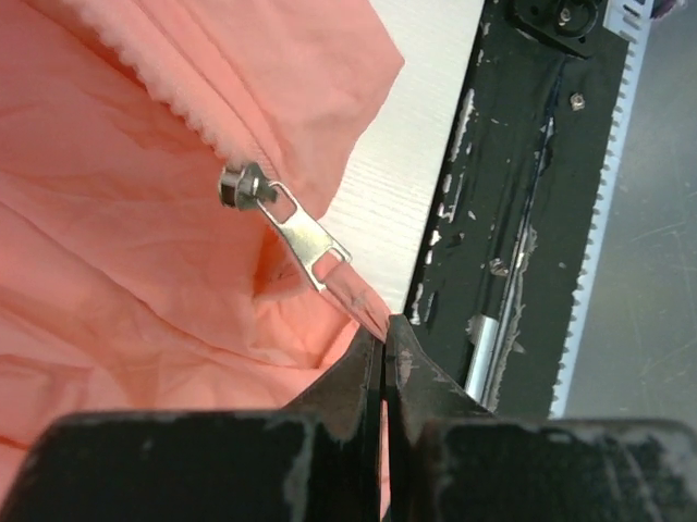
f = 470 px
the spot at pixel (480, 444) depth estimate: 0.031 meters
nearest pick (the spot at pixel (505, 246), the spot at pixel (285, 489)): the spot at pixel (285, 489)
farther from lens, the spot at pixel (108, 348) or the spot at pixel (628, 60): the spot at pixel (628, 60)
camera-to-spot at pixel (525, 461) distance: 0.030 meters
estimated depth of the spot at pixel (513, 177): 0.294 meters
